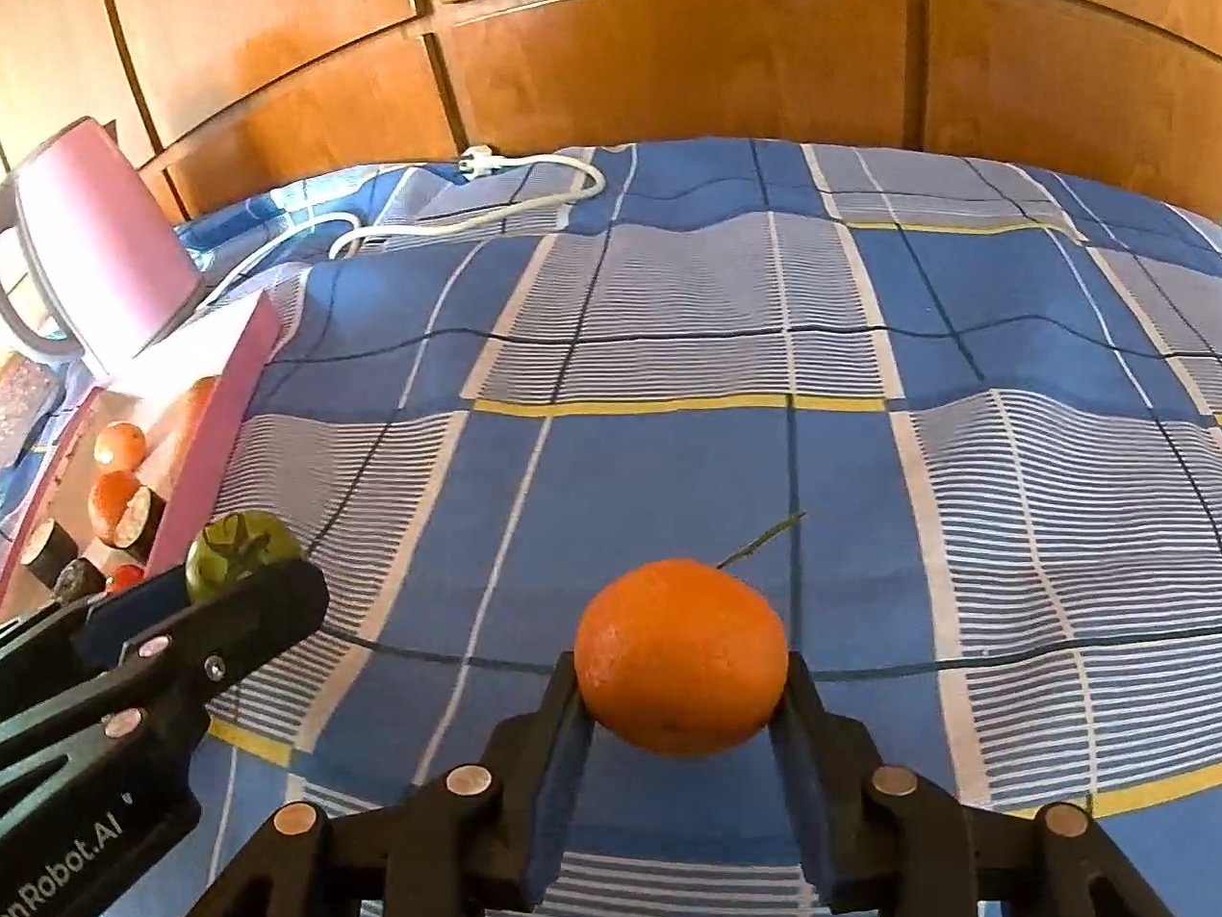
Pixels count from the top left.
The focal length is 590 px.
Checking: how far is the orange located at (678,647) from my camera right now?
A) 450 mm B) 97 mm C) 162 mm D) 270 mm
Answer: B
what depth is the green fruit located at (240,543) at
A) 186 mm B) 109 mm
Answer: B
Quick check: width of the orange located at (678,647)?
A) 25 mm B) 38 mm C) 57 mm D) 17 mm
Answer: B
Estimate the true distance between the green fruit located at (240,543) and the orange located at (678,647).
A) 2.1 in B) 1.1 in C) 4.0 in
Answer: C
